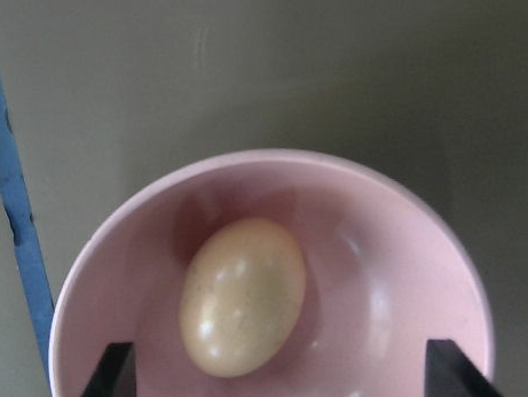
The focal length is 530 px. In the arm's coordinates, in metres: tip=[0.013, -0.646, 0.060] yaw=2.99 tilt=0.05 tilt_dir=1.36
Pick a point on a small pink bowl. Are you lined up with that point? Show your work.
Small pink bowl: pixel (392, 280)
Going straight down, the gripper lands at: (273, 326)
Offset right in the image ≈ 0.042 m
Offset up in the image ≈ 0.014 m
Image right, in the arm's axes = (cos(yaw), sin(yaw)) = (cos(2.99), sin(2.99)) = (-0.989, 0.151)
Image up, in the arm's axes = (-sin(yaw), cos(yaw)) = (-0.151, -0.989)
Move = offset right × image right + offset up × image up = 0.042 × (-0.989, 0.151) + 0.014 × (-0.151, -0.989) = (-0.044, -0.008) m
New position = tip + move = (0.013, -0.646) + (-0.044, -0.008) = (-0.031, -0.654) m
Length of the move = √((-0.044)² + (-0.008)²) = 0.045 m
Lined up (within 0.02 m)? 0.045 ≥ 0.02, so no
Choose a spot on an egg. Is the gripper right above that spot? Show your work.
Egg: pixel (242, 295)
Going straight down, the gripper lands at: (273, 326)
Offset right in the image ≈ -0.011 m
Offset up in the image ≈ 0.012 m
Image right, in the arm's axes = (cos(yaw), sin(yaw)) = (cos(2.99), sin(2.99)) = (-0.989, 0.151)
Image up, in the arm's axes = (-sin(yaw), cos(yaw)) = (-0.151, -0.989)
Move = offset right × image right + offset up × image up = -0.011 × (-0.989, 0.151) + 0.012 × (-0.151, -0.989) = (0.009, -0.014) m
New position = tip + move = (0.013, -0.646) + (0.009, -0.014) = (0.022, -0.660) m
Length of the move = √(0.009² + (-0.014)²) = 0.017 m
Lined up (within 0.02 m)? 0.017 < 0.02, so yes
